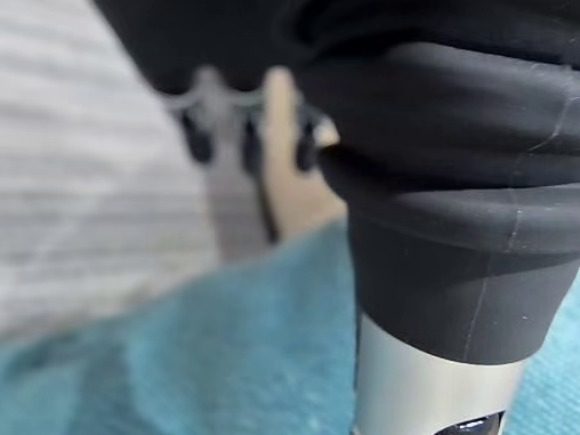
**How far are pixel [212, 144] and pixel [466, 360] from each other in inches?**
4.4 inches

**Guess how far pixel [300, 33] is from the lens. Give it in inches.**
2.6 inches

**Which would the camera see as farther away: pixel [212, 144] or pixel [176, 31]?**
pixel [212, 144]

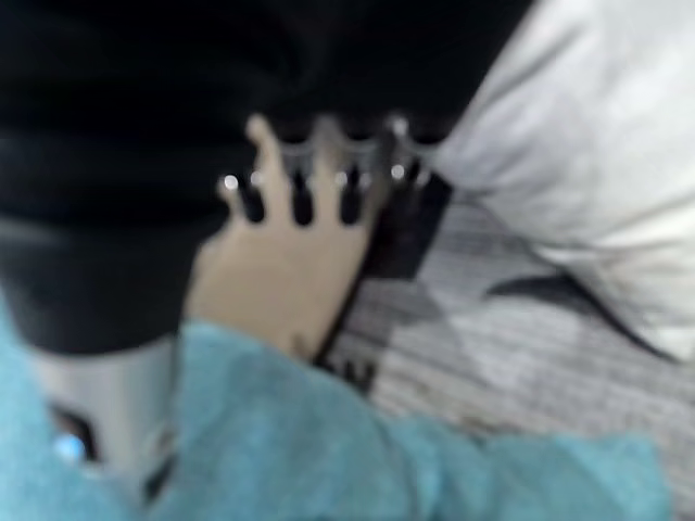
**How far are pixel [373, 308] and pixel [394, 56] from each other in inches?**
15.9 inches

**Guess how far pixel [595, 202] is from the lens. Give it in inches.**
8.9 inches

**Which would the camera see as farther away: pixel [35, 399] or pixel [394, 56]?**
pixel [35, 399]

